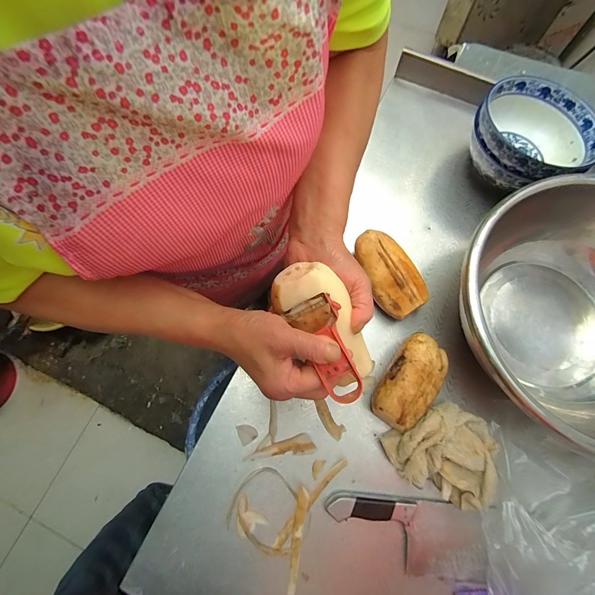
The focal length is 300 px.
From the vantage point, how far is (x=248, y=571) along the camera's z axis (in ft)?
1.317

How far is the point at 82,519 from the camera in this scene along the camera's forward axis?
1099 millimetres

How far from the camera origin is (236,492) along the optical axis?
1.403 feet

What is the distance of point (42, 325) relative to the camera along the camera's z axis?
1.181 metres

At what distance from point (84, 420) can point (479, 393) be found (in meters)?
1.407

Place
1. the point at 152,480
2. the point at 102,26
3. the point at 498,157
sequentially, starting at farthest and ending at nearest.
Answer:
1. the point at 152,480
2. the point at 498,157
3. the point at 102,26

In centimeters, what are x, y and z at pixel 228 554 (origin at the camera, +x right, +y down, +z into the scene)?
(-9.2, 34.4, 40.5)

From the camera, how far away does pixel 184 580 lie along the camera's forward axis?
0.399 m

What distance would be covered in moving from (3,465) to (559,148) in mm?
1947

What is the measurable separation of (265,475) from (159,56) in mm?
472

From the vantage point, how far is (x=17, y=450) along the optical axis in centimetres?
118.4

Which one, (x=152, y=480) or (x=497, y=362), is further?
(x=152, y=480)

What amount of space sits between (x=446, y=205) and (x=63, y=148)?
0.580m

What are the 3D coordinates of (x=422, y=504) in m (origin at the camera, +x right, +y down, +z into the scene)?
(0.175, 0.289, 0.422)

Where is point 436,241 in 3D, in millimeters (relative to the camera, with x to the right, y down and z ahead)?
(252, -102, 548)

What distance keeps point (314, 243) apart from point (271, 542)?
403 mm

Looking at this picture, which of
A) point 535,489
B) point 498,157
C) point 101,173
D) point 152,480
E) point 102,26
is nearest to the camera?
point 102,26

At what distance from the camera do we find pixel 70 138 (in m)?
0.164

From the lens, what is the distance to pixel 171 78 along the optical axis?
166 millimetres

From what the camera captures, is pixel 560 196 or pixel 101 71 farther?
pixel 560 196

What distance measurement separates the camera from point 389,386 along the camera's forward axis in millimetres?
417

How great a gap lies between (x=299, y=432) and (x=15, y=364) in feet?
4.736

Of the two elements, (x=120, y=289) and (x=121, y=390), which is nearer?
(x=120, y=289)
